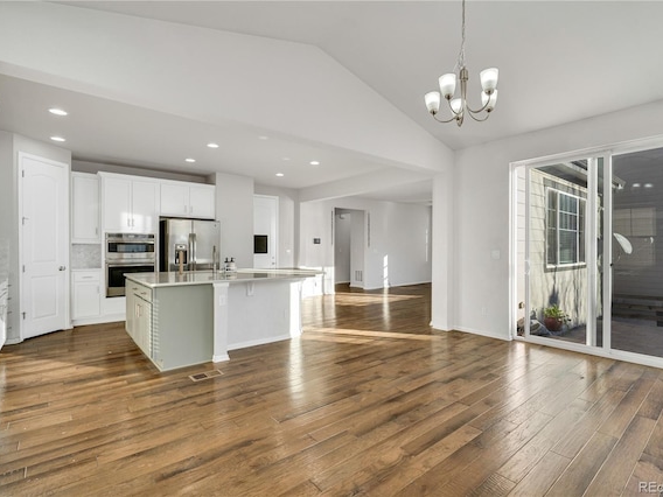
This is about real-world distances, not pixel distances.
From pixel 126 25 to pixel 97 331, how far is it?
4348 mm

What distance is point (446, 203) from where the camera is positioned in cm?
527

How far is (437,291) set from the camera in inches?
212

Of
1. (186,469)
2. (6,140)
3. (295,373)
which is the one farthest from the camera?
(6,140)

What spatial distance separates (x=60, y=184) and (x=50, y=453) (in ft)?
14.7

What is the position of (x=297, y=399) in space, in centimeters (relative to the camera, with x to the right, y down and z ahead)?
(-28, 126, 287)

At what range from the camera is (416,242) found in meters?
11.2

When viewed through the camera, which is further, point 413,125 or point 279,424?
point 413,125

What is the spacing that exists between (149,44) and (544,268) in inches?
198

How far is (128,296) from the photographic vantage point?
182 inches

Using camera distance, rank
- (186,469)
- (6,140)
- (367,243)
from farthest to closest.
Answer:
1. (367,243)
2. (6,140)
3. (186,469)

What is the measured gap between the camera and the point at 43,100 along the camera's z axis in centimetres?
359

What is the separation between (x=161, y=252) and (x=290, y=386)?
13.7ft

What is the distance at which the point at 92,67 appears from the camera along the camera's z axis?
2.48m

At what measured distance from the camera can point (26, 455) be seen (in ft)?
7.05

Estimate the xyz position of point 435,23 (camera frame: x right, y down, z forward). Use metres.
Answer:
(0.96, -2.05, 3.10)

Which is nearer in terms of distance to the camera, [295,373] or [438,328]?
[295,373]

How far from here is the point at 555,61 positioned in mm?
3217

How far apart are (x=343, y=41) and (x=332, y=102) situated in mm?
589

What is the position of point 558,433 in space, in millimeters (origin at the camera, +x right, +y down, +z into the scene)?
(1561, 1270, 2310)

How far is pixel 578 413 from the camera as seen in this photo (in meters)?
2.58

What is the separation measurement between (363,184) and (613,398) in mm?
5168

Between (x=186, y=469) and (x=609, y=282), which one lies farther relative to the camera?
(x=609, y=282)
